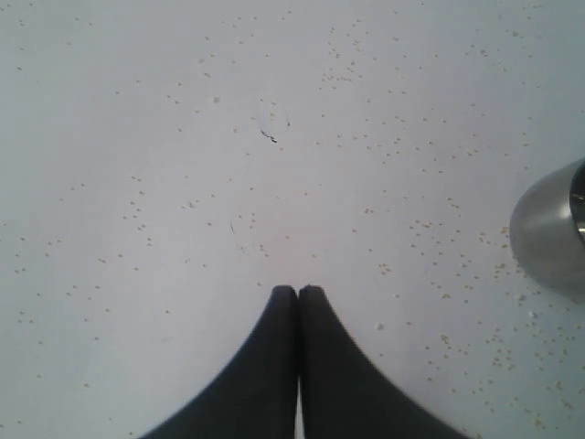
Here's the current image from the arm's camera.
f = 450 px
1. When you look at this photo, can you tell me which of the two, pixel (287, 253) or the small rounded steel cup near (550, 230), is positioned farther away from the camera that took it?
Pixel (287, 253)
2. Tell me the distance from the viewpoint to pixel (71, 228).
304 millimetres
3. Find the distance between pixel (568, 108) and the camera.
317 millimetres
